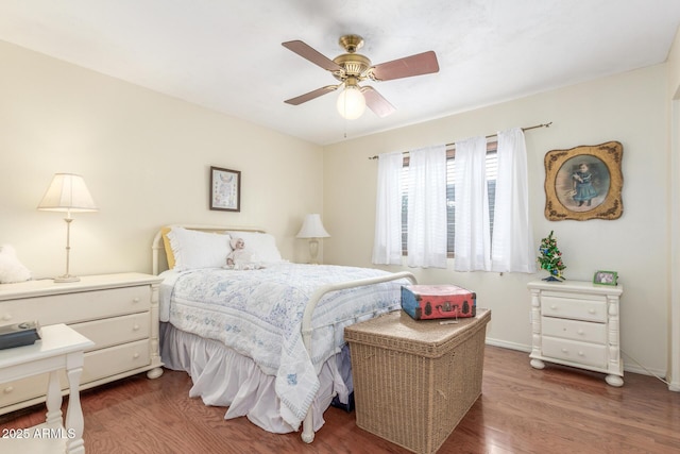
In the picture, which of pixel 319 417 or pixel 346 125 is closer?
pixel 319 417

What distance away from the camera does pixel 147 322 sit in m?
2.66

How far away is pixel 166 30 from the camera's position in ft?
7.63

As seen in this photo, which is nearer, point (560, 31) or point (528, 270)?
point (560, 31)

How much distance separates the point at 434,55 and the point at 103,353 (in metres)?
2.90

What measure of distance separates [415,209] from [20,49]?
145 inches

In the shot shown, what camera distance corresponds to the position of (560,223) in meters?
3.17

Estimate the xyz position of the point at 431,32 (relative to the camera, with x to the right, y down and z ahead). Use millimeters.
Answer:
(622, -1315, 2344)

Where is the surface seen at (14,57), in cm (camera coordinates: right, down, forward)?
(-236, -123, 252)

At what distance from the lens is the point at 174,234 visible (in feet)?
10.2

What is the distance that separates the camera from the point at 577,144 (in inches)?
122

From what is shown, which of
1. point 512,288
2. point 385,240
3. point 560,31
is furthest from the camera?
point 385,240

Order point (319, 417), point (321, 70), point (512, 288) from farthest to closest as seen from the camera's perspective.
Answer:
point (512, 288) > point (321, 70) > point (319, 417)

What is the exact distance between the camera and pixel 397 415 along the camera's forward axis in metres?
1.80

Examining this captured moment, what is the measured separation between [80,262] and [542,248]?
3.95m

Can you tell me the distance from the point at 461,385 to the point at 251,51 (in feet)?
8.79

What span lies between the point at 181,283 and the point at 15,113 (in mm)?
1698

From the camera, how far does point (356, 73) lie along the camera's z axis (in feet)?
7.90

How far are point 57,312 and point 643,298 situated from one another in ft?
14.1

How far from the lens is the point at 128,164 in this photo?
10.2ft

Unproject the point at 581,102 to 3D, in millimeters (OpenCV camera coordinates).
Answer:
(2153, -1107, 3086)

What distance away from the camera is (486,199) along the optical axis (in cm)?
350

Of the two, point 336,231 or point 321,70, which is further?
point 336,231
